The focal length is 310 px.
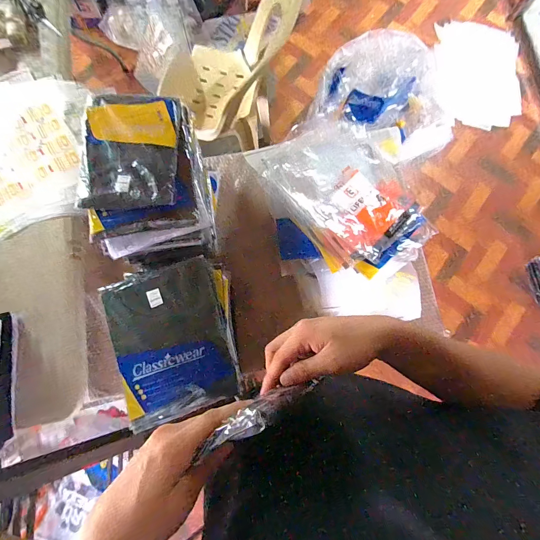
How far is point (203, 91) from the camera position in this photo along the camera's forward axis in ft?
4.28

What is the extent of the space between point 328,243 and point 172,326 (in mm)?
367

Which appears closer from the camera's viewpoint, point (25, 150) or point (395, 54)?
point (25, 150)

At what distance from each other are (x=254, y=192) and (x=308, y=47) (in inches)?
62.46

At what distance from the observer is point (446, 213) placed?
1.67 m

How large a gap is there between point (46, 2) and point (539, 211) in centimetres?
237.4

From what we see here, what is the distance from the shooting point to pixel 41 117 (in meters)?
0.87

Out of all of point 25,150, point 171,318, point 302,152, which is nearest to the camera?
point 171,318

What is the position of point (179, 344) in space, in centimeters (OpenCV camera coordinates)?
(-18.1, 14.8, 62.5)

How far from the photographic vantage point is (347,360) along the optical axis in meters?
0.30

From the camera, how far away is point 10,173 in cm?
83.9

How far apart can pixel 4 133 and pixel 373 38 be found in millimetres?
1242

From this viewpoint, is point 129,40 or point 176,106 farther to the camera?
point 129,40

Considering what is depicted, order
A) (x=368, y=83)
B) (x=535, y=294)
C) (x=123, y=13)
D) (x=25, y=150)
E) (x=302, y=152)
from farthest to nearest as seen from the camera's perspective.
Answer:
(x=123, y=13) > (x=535, y=294) > (x=368, y=83) > (x=25, y=150) > (x=302, y=152)

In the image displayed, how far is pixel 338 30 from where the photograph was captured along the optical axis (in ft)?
6.37

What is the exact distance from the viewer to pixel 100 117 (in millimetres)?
647

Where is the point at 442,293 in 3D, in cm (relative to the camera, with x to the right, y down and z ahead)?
(88.2, 11.8, 160.1)

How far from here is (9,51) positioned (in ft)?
3.22

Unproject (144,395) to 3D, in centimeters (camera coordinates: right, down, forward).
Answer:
(-24.1, 24.1, 60.3)

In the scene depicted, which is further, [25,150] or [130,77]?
[130,77]

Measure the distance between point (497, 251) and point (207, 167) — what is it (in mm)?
1576

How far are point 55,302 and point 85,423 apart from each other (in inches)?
32.90

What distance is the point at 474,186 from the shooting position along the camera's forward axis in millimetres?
1695
